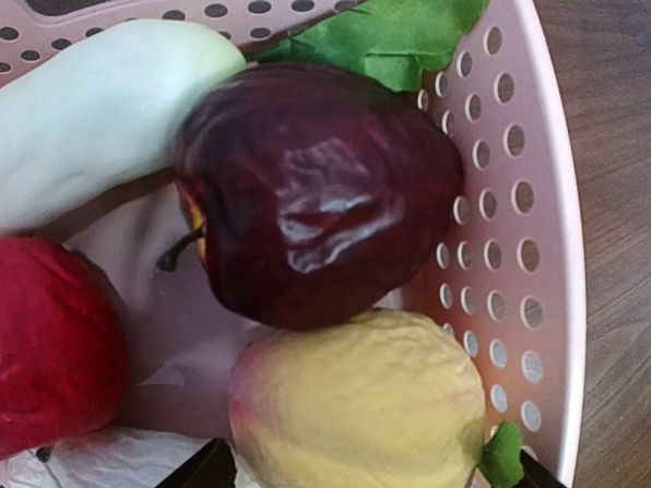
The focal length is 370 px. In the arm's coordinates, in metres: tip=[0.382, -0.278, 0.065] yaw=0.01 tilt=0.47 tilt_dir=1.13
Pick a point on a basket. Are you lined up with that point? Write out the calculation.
Basket: at (504, 283)
Where the gripper would land: (362, 463)
Gap right in the image ≈ 0.039 m
Gap up in the image ≈ 0.050 m
Image right, in the arm's axes = (cos(yaw), sin(yaw)) = (cos(0.01), sin(0.01)) = (1.000, 0.010)
Image up, in the arm's axes = (-sin(yaw), cos(yaw)) = (-0.010, 1.000)
Move = gap right × image right + gap up × image up = 0.039 × (1.000, 0.010) + 0.050 × (-0.010, 1.000) = (0.038, 0.050) m
Goal = tip + move = (0.382, -0.278) + (0.038, 0.050) = (0.420, -0.228) m
Length of the move = √(0.038² + 0.050²) = 0.063 m
Lined up (within 0.02 m)? 0.063 ≥ 0.02, so no
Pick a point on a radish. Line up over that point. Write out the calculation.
Radish: at (91, 120)
Where the gripper would land: (362, 463)
Gap right in the image ≈ -0.075 m
Gap up in the image ≈ 0.093 m
Image right, in the arm's axes = (cos(yaw), sin(yaw)) = (cos(0.01), sin(0.01)) = (1.000, 0.010)
Image up, in the arm's axes = (-sin(yaw), cos(yaw)) = (-0.010, 1.000)
Move = gap right × image right + gap up × image up = -0.075 × (1.000, 0.010) + 0.093 × (-0.010, 1.000) = (-0.076, 0.092) m
Goal = tip + move = (0.382, -0.278) + (-0.076, 0.092) = (0.306, -0.186) m
Length of the move = √((-0.076)² + 0.092²) = 0.119 m
Lined up before moving (within 0.02 m)? 0.119 ≥ 0.02, so no
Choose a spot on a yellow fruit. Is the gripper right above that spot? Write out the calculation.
Yellow fruit: at (357, 415)
Where the gripper would land: (362, 463)
Gap right in the image ≈ -0.004 m
Gap up in the image ≈ 0.020 m
Image right, in the arm's axes = (cos(yaw), sin(yaw)) = (cos(0.01), sin(0.01)) = (1.000, 0.010)
Image up, in the arm's axes = (-sin(yaw), cos(yaw)) = (-0.010, 1.000)
Move = gap right × image right + gap up × image up = -0.004 × (1.000, 0.010) + 0.020 × (-0.010, 1.000) = (-0.004, 0.020) m
Goal = tip + move = (0.382, -0.278) + (-0.004, 0.020) = (0.378, -0.258) m
Length of the move = √((-0.004)² + 0.020²) = 0.02040 m
Lined up (within 0.02 m)? 0.02040 ≥ 0.02, so no
